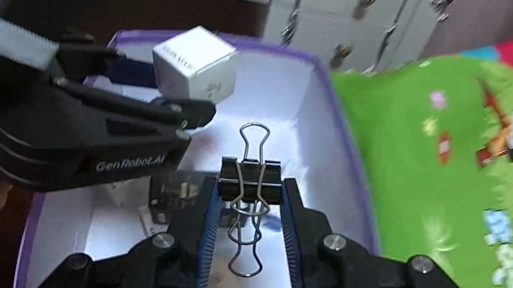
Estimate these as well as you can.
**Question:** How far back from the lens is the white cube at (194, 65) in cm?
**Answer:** 17.4

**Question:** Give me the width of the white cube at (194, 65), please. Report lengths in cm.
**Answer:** 5.4

